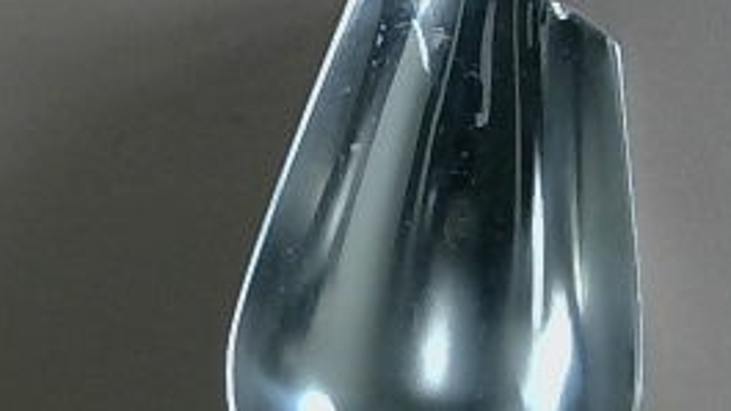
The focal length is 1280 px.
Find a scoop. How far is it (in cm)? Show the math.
Pixel: (434, 332)
Opposite edges: (230, 337), (638, 337)
Size in the image = 638 - 230 = 408 px
Actual size ≈ 10.0 cm
Distance from the camera = focal length * actual size / size in the image = 1280 * 10.0 / 408 = 31.4 cm
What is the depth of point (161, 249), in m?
0.34
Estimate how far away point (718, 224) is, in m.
0.34
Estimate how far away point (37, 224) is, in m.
0.34
